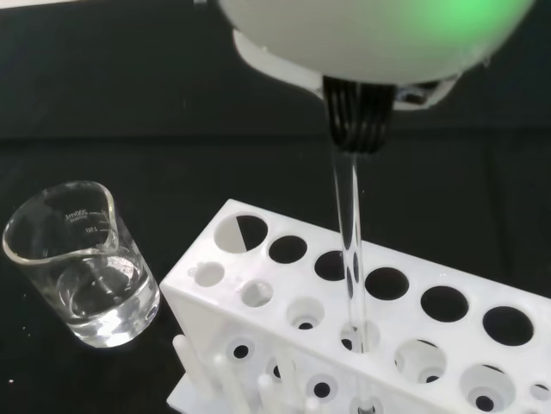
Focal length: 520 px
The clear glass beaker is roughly 0.064 metres across.
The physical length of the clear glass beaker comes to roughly 0.114 metres.
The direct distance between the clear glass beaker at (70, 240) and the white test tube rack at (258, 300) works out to 0.162 metres.
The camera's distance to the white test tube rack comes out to 0.276 metres.
